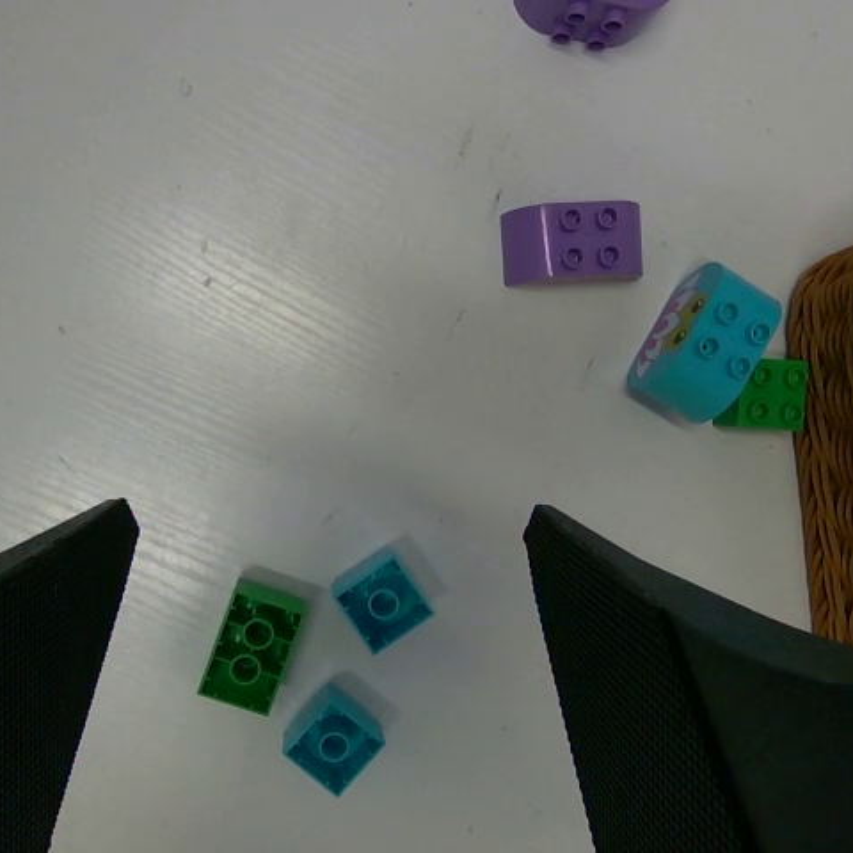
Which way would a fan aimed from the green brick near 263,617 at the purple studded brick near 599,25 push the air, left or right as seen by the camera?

right

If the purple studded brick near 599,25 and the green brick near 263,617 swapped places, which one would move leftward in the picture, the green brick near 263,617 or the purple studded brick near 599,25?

the purple studded brick

